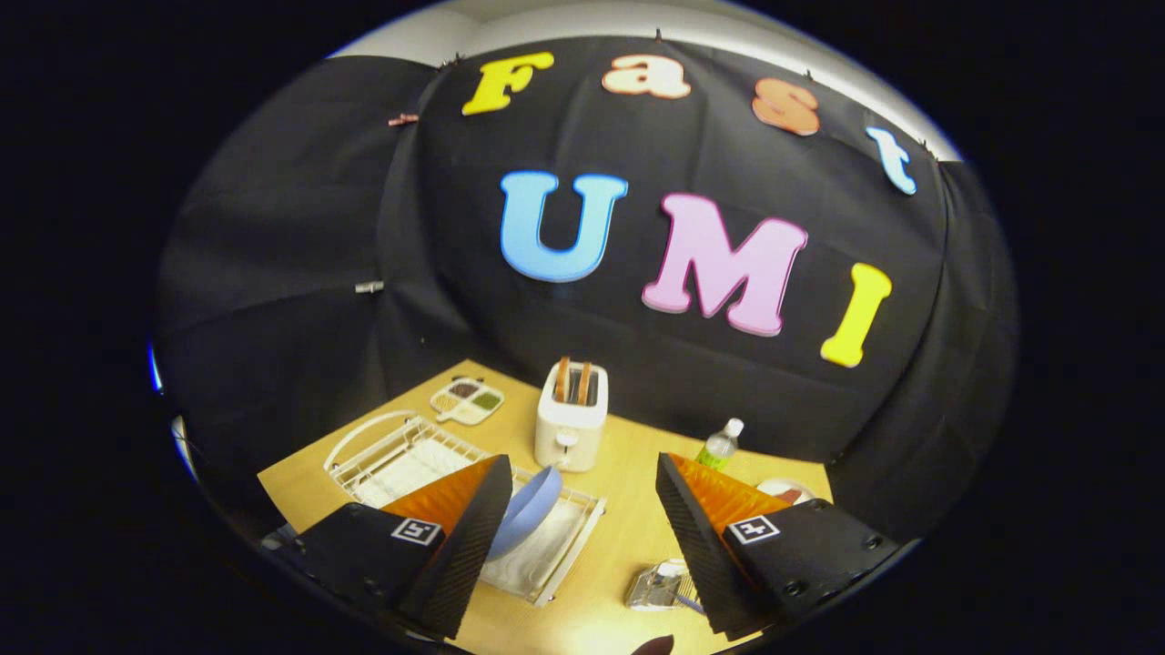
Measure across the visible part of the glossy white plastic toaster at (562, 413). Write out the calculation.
Actual size ~ 11.8 cm
Opposite edges: (537, 407), (604, 423)
Size in pixels = sqrt((604 - 537)**2 + (423 - 407)**2) = 69 px
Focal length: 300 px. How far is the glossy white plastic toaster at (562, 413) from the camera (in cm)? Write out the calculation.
Depth = focal length * actual size / size in pixels = 300 * 11.8 / 69 = 51.3 cm
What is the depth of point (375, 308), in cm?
83.3
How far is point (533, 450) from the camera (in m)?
0.579
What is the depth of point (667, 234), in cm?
63.4
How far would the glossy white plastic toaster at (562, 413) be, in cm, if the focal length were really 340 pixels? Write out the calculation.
Depth = focal length * actual size / size in pixels = 340 * 11.8 / 69 = 58.1 cm
